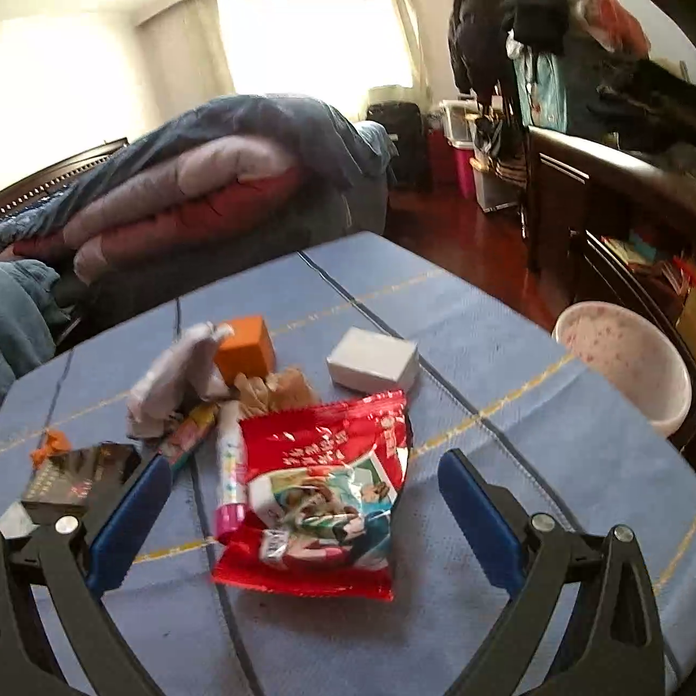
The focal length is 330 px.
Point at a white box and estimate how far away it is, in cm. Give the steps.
Pixel: (369, 362)
Edge pixels: (331, 352), (416, 375)
Apparent size = √((416 - 331)² + (375 - 352)²) = 88 px
True size ≈ 5.6 cm
Depth = focal length · true size / apparent size = 330 · 5.6 / 88 = 21.0 cm
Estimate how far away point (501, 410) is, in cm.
17.4
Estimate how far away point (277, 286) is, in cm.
35.2
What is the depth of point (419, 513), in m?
0.143
